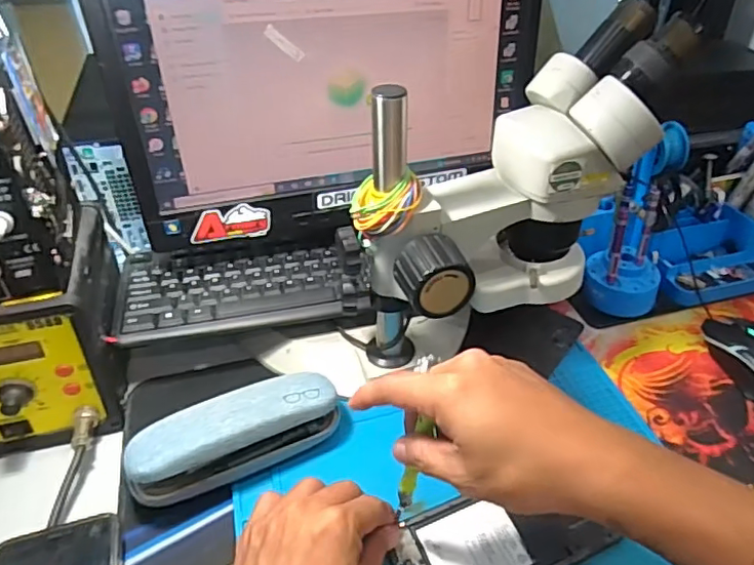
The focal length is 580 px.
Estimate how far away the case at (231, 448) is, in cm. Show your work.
Opposite edges: (124, 479), (339, 395)
Real size: about 18.0 cm
Size in pixels = sqrt((339 - 124)^2 + (479 - 395)^2) = 231 px
Depth = focal length * real size / size in pixels = 580 * 18.0 / 231 = 45.2 cm
